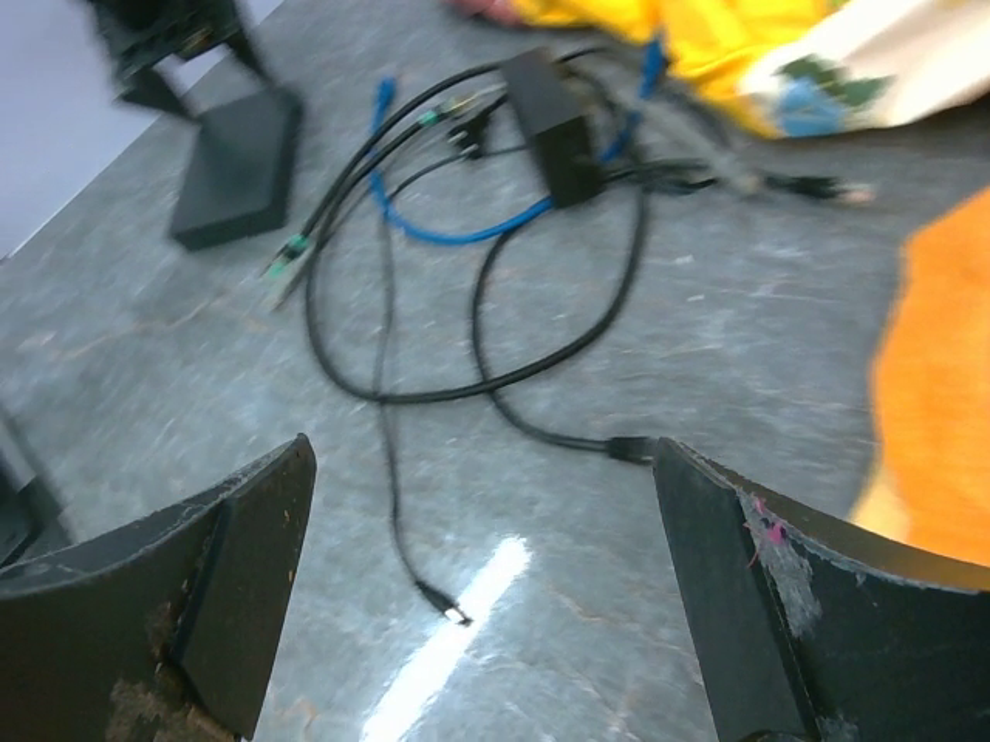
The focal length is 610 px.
Is the black power brick near (554, 127) found on the right side of the jaws from the camera's view?
(A) Yes
(B) No
A
Question for the scene: gripper goes 500 mm ahead in its facing direction — is the black power brick near (554, 127) still beyond it?
(A) No
(B) Yes
A
